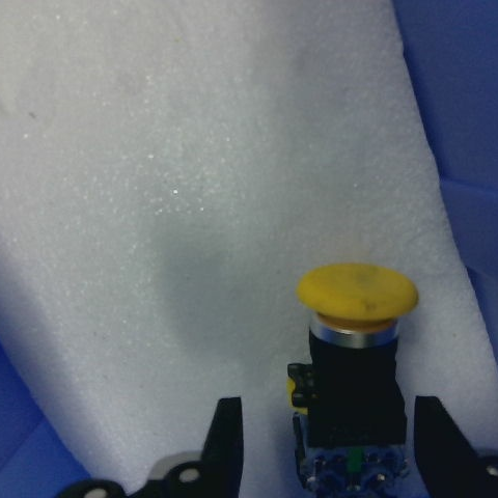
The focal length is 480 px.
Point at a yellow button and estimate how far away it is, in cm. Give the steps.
Location: (347, 291)
Endpoints: (297, 292), (417, 292)
Apparent size = 417 - 297 = 120 px
Actual size ≈ 3.9 cm
Depth = focal length · actual size / apparent size = 480 · 3.9 / 120 = 15.6 cm
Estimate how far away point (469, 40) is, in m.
0.118
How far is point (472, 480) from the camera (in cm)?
10.6
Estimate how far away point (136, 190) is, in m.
0.166
